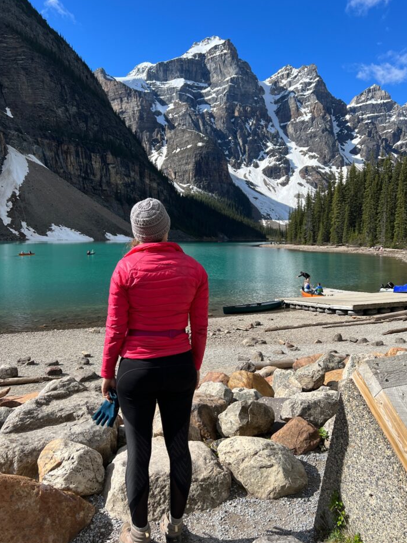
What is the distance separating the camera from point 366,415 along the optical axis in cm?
268

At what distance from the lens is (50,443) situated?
379 centimetres

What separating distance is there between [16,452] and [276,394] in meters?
4.55

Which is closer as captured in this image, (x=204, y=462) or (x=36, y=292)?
(x=204, y=462)

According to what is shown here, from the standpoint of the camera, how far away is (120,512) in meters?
3.39

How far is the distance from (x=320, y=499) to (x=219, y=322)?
16.8 meters

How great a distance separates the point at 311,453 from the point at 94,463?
2565 millimetres

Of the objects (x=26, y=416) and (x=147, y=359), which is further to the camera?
(x=26, y=416)

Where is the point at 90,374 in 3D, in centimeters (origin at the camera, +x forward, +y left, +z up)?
(974, 303, -275)

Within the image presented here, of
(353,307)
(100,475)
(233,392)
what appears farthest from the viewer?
(353,307)

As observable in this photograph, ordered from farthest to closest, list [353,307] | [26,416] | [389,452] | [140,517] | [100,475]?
[353,307] → [26,416] → [100,475] → [140,517] → [389,452]

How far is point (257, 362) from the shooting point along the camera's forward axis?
10.8 metres

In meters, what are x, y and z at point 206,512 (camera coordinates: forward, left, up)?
(3.49, -0.03, -2.33)

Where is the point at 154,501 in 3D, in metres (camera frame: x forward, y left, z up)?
(3.37, 0.45, -2.15)

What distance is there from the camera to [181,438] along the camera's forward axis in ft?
9.93

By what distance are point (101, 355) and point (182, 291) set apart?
1112 centimetres

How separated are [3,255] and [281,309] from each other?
51507 mm

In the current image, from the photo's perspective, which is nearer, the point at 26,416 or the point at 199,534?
the point at 199,534

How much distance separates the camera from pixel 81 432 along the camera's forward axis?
162 inches

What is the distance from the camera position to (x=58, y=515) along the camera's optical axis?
306 cm

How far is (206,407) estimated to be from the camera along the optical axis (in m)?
4.92

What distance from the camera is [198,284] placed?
9.91 ft

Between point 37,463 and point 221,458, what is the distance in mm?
1920
